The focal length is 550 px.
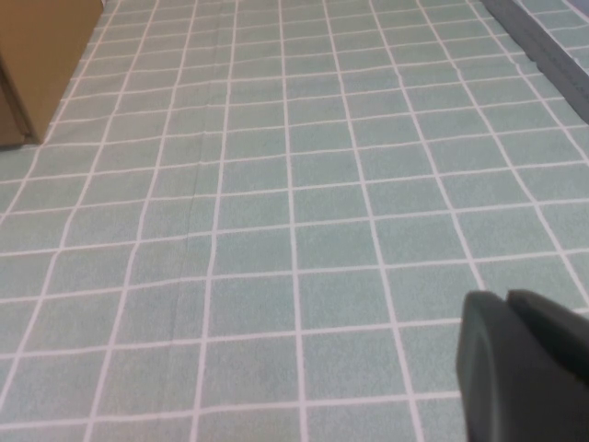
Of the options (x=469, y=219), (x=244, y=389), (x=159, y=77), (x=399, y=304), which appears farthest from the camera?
(x=159, y=77)

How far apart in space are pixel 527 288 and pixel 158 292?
198mm

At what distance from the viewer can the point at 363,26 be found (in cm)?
56.1

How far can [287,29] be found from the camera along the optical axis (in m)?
0.57

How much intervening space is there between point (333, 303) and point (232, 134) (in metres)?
0.19

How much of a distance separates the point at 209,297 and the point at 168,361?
43 millimetres

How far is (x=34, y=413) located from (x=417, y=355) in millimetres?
182

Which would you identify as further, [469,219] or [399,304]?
[469,219]

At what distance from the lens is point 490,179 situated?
36.3 centimetres

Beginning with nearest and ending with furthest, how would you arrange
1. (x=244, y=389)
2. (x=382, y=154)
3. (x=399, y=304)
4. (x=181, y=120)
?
(x=244, y=389)
(x=399, y=304)
(x=382, y=154)
(x=181, y=120)

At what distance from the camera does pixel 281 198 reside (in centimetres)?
36.5

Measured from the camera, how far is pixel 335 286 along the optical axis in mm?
303

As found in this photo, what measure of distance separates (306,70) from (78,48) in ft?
0.78

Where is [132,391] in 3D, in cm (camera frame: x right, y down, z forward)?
(-7.2, 7.5, 26.4)

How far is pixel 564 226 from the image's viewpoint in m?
0.32

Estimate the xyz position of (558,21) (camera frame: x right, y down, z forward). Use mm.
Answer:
(257, -201, 530)

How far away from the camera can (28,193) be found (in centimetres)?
39.4

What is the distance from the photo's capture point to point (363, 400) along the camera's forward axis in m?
0.25

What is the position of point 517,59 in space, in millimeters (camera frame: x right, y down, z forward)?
(199, -150, 483)

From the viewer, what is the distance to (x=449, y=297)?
291mm

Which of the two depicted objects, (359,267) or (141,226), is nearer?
(359,267)

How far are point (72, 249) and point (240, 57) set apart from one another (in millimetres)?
271

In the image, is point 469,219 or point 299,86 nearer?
point 469,219
